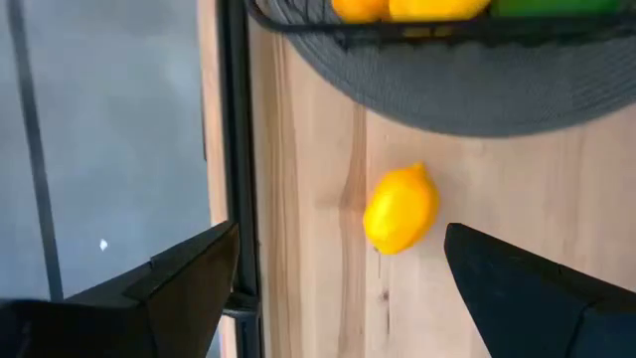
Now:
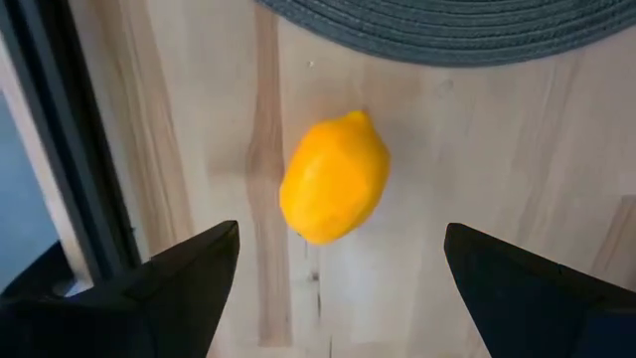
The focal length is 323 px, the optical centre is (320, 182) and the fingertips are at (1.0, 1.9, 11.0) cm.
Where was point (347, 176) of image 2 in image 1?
[409, 202]
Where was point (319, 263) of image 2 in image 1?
[389, 282]
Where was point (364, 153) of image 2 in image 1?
[421, 188]
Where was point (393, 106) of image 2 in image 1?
[443, 164]
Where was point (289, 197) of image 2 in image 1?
[369, 217]
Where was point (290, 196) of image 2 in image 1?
[370, 216]
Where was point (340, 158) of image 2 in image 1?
[405, 190]
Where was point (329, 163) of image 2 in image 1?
[397, 193]
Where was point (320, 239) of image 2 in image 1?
[389, 248]
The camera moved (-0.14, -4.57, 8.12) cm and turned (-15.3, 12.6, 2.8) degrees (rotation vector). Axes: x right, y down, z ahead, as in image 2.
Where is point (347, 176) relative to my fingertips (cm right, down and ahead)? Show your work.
Same point in image 1: (409, 202)
Lens distortion: small
Without the rotation = (409, 202) rotated by (15.3, -12.6, -2.8) degrees = (335, 113)
Disparity in y = 113 - 176 = -63 px
Pixels from centre = 113 - 182 = -69 px
Depth = (focal length · move down - pixels from centre · move ahead) / disparity = (323 · (-4.57) - (-69) · 8.12) / (-63) = (-1476.11 - (-560.28)) / (-63) = -915.83 / (-63) = 14.5 cm
Right of the camera = (x - centre x) · depth / focal length = (347 - 320) · 14.5 / 323 = 1.2 cm
Down from the camera = (y - centre y) · depth / focal length = (176 - 182) · 14.5 / 323 = -0.3 cm
From the fingertips = (right, down, depth) - fingertips = (1.2, -0.3, 14.5) - (1.0, 1.9, 11.0) = (0.2, -2.2, 3.5) cm
Between the fingers? no
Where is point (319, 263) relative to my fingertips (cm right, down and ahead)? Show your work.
Same point in image 1: (389, 282)
Lens distortion: small
Without the rotation = (389, 282) rotated by (15.3, -12.6, -2.8) degrees = (318, 190)
Disparity in y = 190 - 263 = -73 px
Pixels from centre = 190 - 182 = 8 px
Depth = (focal length · move down - pixels from centre · move ahead) / disparity = (323 · (-4.57) - 8 · 8.12) / (-73) = (-1476.11 - 64.96) / (-73) = -1541.07 / (-73) = 21.1 cm
Right of the camera = (x - centre x) · depth / focal length = (319 - 320) · 21.1 / 323 = -0.1 cm
Down from the camera = (y - centre y) · depth / focal length = (263 - 182) · 21.1 / 323 = 5.3 cm
From the fingertips = (right, down, depth) - fingertips = (-0.1, 5.3, 21.1) - (1.0, 1.9, 11.0) = (-1.1, 3.4, 10.1) cm
Between the fingers? no
